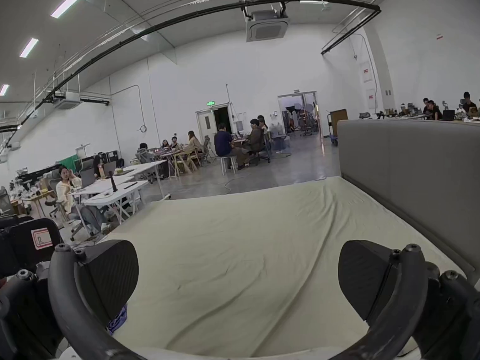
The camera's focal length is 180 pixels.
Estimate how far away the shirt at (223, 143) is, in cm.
422.3
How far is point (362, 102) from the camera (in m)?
6.54
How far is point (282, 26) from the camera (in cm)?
344.5
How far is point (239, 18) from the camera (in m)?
5.48
